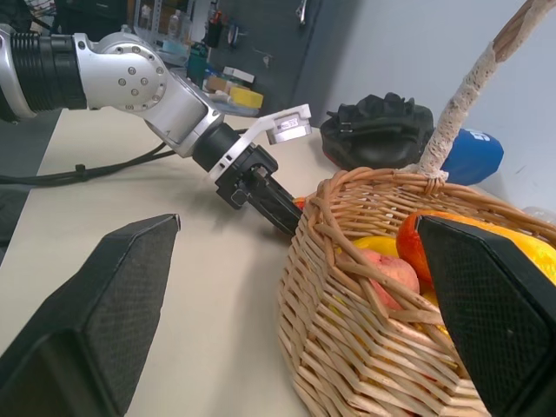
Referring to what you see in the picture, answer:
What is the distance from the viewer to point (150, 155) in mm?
424

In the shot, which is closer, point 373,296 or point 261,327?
point 373,296

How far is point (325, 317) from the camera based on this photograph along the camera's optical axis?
0.181 metres

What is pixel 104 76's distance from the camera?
10.54 inches

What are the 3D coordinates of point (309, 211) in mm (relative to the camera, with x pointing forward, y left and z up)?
(218, -21, -3)

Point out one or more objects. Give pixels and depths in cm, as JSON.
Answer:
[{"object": "round pale tan wicker basket", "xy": [382, 348], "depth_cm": 15.1}]

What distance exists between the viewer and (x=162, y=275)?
87mm

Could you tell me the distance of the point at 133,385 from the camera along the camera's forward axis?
6.9 centimetres

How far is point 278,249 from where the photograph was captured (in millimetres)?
347

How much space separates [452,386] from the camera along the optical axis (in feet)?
0.492

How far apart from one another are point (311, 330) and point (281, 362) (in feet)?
0.199

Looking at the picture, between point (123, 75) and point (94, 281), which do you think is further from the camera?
point (123, 75)

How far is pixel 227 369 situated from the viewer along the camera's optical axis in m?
0.216

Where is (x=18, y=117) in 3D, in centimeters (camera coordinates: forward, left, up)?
(26.4, 20.0, 6.9)

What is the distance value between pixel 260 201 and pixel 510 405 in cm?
27.3

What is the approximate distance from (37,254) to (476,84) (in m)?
0.352

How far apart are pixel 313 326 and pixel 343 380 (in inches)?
1.19

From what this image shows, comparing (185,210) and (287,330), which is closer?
(287,330)
